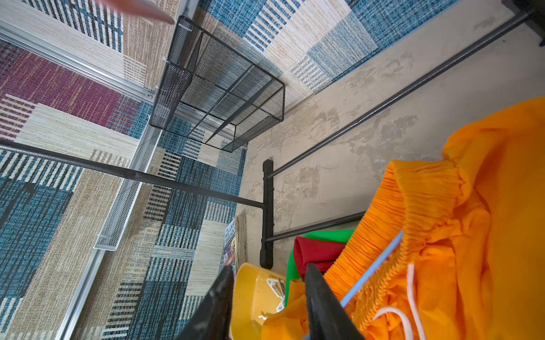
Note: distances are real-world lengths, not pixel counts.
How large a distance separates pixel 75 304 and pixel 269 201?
585 mm

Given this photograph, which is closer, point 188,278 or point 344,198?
point 344,198

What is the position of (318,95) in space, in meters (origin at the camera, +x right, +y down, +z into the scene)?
(0.145, -0.201, 0.568)

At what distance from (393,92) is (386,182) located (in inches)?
10.99

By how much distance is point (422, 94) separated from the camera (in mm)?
335

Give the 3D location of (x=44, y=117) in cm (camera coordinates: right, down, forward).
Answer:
(-65.9, -14.0, 55.9)

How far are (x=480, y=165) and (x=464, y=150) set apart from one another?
1.5cm

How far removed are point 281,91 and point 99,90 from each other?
0.62 metres

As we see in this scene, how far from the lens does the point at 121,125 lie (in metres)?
0.67

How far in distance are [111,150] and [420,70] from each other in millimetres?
864

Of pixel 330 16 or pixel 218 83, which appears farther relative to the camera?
pixel 218 83

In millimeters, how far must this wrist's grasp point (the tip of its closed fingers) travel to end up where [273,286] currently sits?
446

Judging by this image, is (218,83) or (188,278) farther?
(188,278)

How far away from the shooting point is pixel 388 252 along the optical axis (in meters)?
0.17

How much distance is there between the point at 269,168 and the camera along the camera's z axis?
646 millimetres

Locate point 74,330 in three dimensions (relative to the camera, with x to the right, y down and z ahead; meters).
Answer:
(-0.530, 0.411, 0.518)

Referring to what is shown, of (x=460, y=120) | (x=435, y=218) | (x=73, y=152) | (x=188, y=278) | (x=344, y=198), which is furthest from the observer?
(x=188, y=278)

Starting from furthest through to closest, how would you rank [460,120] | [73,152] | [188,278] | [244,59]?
[188,278], [73,152], [244,59], [460,120]

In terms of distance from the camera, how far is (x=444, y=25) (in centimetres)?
34.0

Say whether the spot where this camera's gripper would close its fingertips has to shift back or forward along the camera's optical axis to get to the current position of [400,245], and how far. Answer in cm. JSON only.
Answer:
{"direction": "forward", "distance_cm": 7.2}

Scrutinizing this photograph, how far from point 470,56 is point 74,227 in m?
0.97

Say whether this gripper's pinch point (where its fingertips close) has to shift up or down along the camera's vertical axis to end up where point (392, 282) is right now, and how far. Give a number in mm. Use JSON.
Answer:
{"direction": "down", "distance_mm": 51}

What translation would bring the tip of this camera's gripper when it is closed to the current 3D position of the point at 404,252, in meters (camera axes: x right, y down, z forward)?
(0.114, 0.016, 0.068)

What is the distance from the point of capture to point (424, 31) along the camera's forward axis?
0.37 meters

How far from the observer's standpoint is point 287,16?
16.83 inches

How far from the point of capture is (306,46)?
0.48 metres

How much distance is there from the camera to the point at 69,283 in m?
0.53
